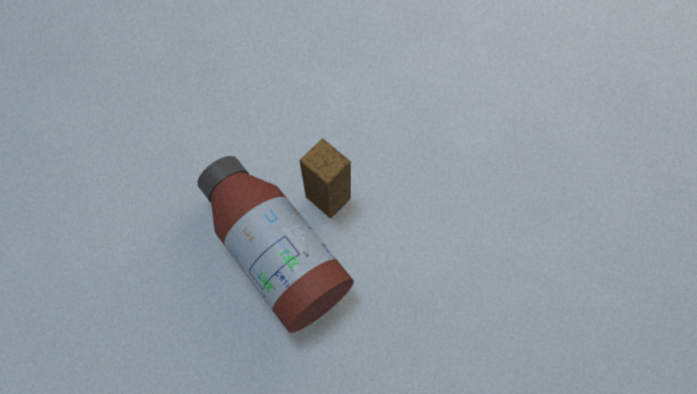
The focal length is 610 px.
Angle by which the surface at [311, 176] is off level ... 89 degrees
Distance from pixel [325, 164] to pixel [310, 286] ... 0.07 meters
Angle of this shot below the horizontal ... 67 degrees
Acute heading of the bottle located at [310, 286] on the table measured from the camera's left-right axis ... 52 degrees
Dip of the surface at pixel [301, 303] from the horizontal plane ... 25 degrees
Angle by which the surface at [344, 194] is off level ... 90 degrees
